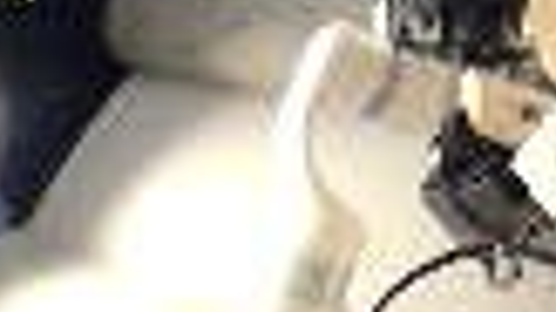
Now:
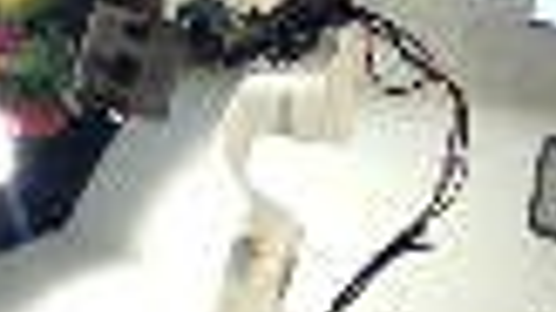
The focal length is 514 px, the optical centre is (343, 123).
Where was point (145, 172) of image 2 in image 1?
[110, 178]
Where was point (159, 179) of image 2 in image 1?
[124, 185]
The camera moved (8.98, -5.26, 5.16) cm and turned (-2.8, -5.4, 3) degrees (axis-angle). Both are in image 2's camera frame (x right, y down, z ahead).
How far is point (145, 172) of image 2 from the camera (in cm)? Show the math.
Match in image 1: (110, 178)
Lens distortion: too large to triangulate
Estimated depth ~ 304.1 cm
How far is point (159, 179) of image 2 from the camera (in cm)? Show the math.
Match in image 1: (124, 185)
Lens distortion: too large to triangulate
Estimated depth ~ 298.4 cm
